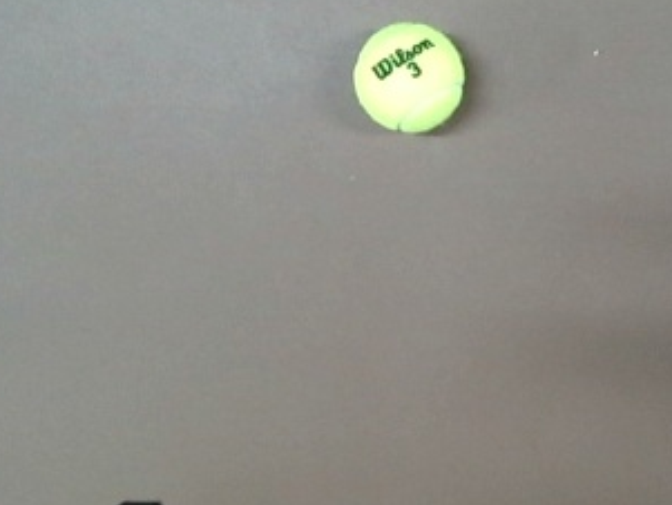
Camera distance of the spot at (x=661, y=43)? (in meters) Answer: Somewhere near 0.543m.
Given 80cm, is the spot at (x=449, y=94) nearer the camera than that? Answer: Yes.
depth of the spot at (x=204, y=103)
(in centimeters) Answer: Maybe 60.7cm.
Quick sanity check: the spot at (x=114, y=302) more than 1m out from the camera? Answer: No.
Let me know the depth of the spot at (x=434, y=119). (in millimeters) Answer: That's 537mm.
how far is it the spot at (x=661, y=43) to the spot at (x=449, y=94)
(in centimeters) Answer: 15.0cm or so.
